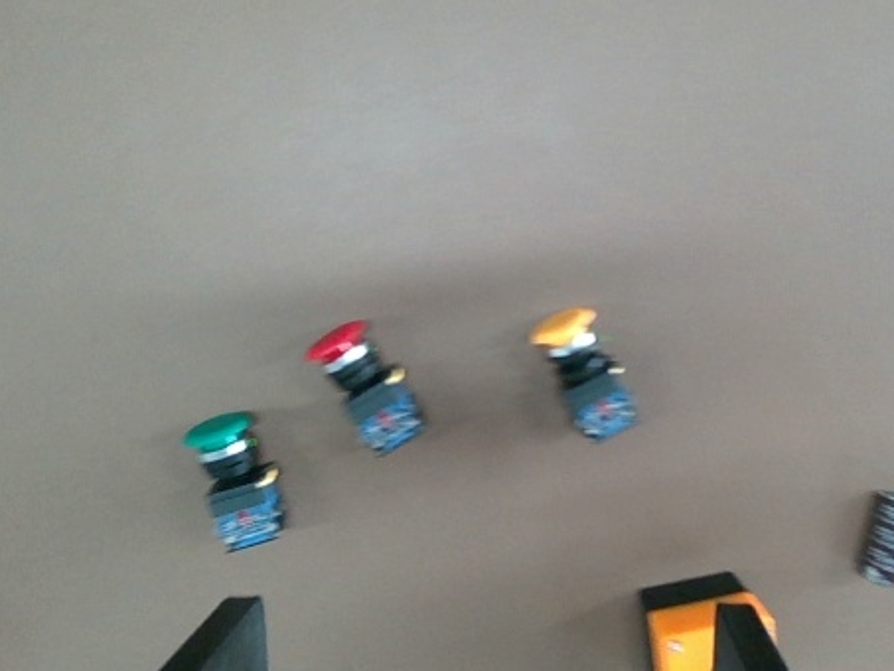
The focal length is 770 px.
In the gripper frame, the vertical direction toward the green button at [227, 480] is down.
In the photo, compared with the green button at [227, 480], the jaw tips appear lower.
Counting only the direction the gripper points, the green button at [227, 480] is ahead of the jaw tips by 29.8 centimetres.
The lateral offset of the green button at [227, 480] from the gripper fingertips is 18.2 centimetres left.
